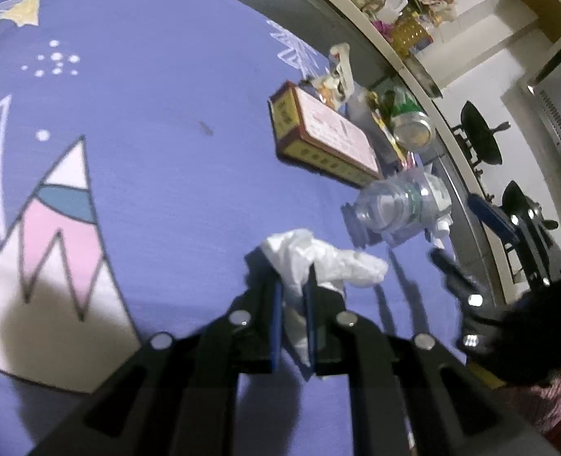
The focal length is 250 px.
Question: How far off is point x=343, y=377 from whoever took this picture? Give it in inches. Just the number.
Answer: 5.4

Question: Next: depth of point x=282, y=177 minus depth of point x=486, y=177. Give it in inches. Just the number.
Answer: -31.6

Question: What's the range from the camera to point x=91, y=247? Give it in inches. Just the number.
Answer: 3.0

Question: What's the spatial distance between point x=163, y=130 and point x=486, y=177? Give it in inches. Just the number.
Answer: 55.9

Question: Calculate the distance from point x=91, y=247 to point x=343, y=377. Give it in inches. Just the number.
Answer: 6.0

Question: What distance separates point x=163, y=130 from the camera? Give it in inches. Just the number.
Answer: 4.5

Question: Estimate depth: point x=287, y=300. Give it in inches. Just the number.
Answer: 4.4

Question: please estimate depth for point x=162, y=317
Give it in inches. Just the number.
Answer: 3.5

